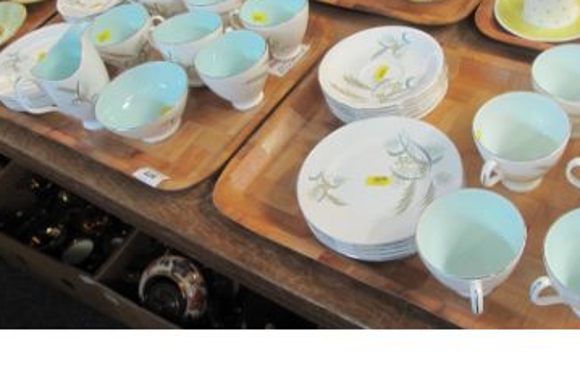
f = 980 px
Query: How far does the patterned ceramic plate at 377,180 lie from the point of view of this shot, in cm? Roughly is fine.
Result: 104 centimeters
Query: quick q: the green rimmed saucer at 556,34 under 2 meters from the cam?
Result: yes
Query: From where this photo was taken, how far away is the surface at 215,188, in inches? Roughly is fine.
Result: 42 inches
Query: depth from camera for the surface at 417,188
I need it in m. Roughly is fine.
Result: 1.02 meters
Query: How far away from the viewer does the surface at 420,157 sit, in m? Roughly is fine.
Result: 1.04 meters
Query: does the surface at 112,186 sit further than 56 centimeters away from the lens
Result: yes
